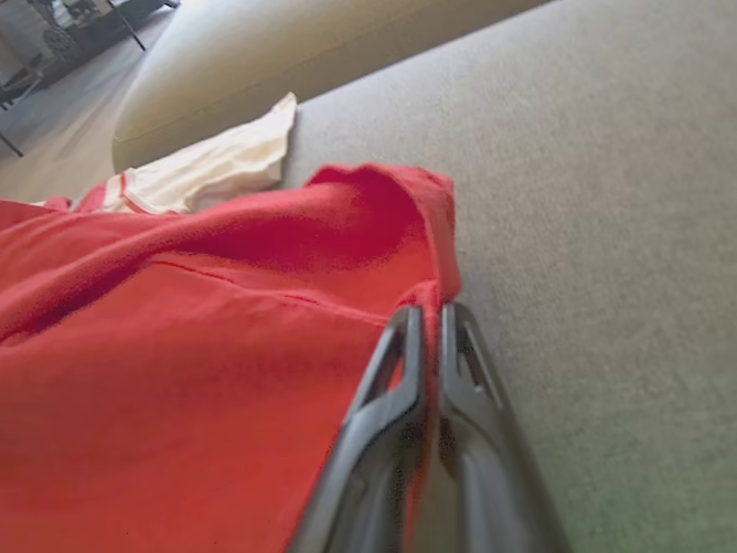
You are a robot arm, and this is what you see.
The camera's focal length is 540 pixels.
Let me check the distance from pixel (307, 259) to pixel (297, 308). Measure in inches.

0.9 inches

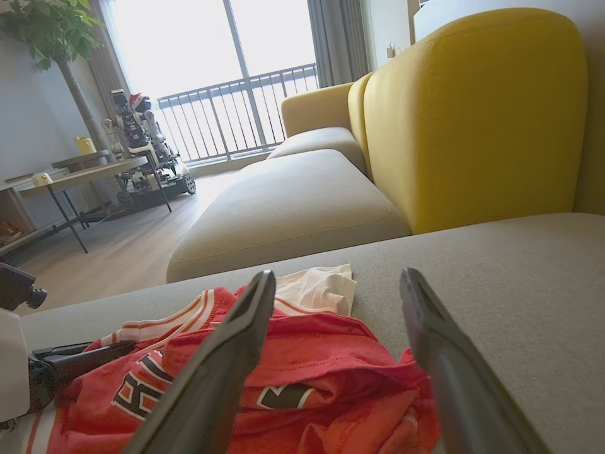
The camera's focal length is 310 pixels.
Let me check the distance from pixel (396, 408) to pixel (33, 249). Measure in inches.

110.9 inches

